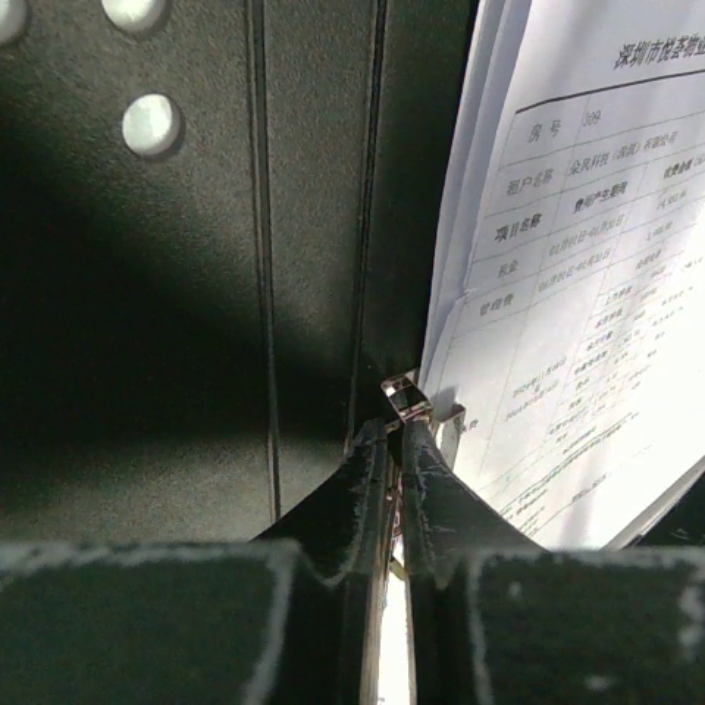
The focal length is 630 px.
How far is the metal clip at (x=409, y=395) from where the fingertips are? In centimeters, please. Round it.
1 cm
